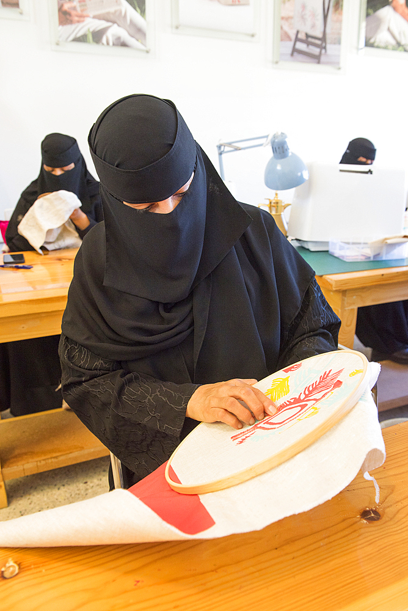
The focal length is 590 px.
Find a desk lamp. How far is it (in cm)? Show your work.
Position in the image: (274, 170)
Endpoints: (250, 139), (286, 234)
Apparent span = sqrt((286 - 250)^2 + (234 - 139)^2) = 102 px
Real span: about 39.5 cm
Distance = focal length * real span / apparent span = 590 * 39.5 / 102 = 228.5 cm
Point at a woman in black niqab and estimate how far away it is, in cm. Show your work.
Position in the image: (176, 291)
Endpoints: (170, 101), (170, 453)
Apparent span = 453 - 101 = 352 px
Real span: about 79.3 cm
Distance = focal length * real span / apparent span = 590 * 79.3 / 352 = 132.9 cm
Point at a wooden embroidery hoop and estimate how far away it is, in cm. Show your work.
Position in the image: (283, 452)
Endpoints: (181, 492), (366, 386)
Apparent span = sqrt((366 - 181)^2 + (492 - 386)^2) = 213 px
Real span: about 30.8 cm
Distance = focal length * real span / apparent span = 590 * 30.8 / 213 = 85.3 cm
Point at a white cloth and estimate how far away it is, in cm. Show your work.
Position in the image: (51, 222)
Endpoints: (32, 246), (74, 193)
Apparent span = sqrt((74 - 32)^2 + (246 - 193)^2) = 68 px
Real span: about 28.7 cm
Distance = focal length * real span / apparent span = 590 * 28.7 / 68 = 249.0 cm
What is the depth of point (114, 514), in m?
0.798
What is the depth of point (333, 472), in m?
0.822
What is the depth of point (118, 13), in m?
3.510
